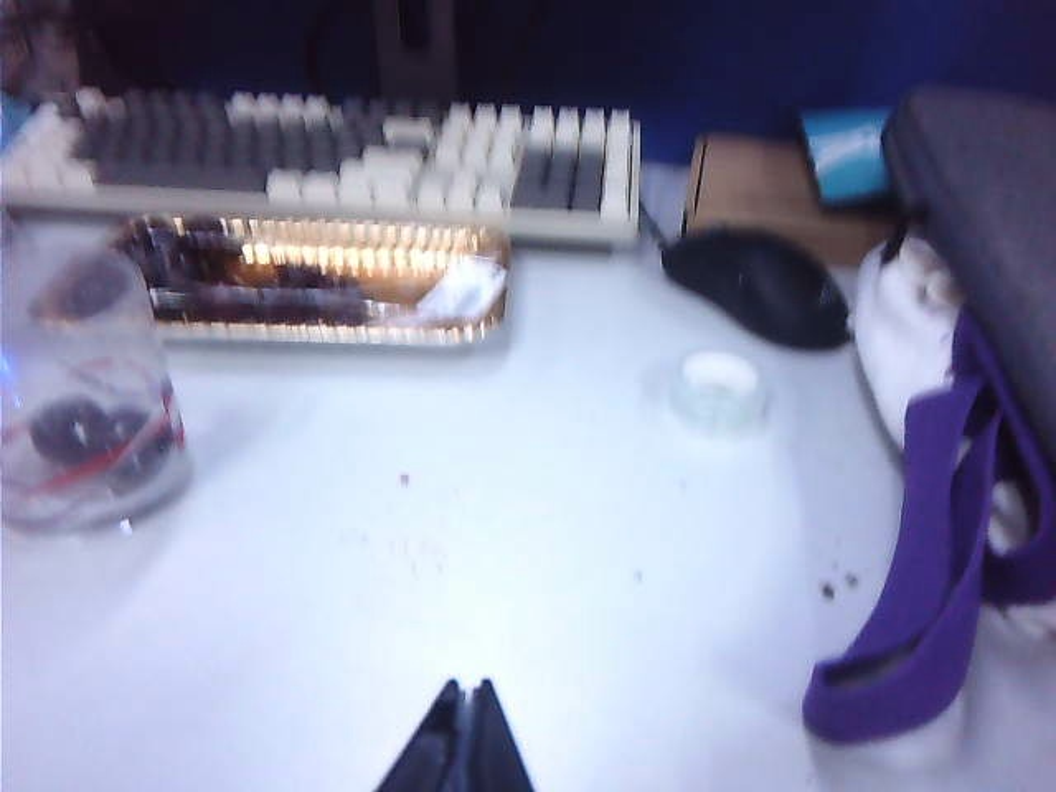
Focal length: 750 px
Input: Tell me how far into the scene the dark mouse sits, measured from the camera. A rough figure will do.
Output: roughly 0.42 meters
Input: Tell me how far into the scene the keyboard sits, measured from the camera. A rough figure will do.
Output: roughly 0.52 meters
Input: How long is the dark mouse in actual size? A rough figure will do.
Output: roughly 0.11 meters
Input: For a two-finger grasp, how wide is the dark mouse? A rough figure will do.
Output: roughly 0.05 meters
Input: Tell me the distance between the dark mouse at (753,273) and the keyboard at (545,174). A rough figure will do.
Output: roughly 0.17 meters
